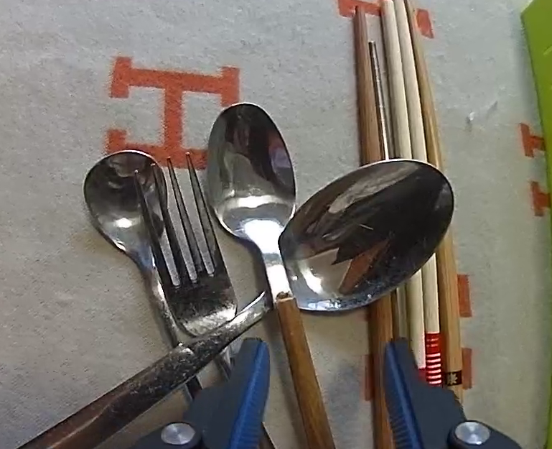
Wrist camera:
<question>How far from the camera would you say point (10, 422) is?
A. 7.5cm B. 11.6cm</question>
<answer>B. 11.6cm</answer>
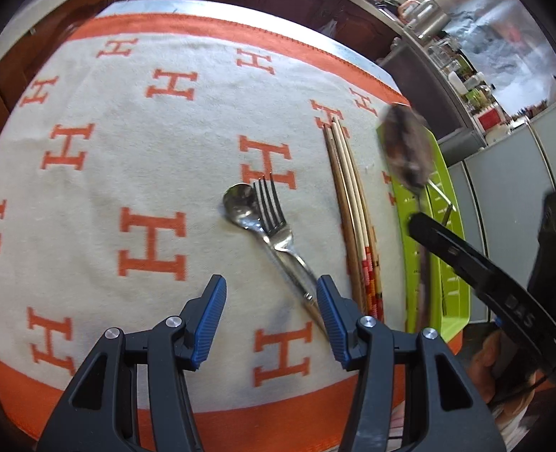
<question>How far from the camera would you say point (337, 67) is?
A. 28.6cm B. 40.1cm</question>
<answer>A. 28.6cm</answer>
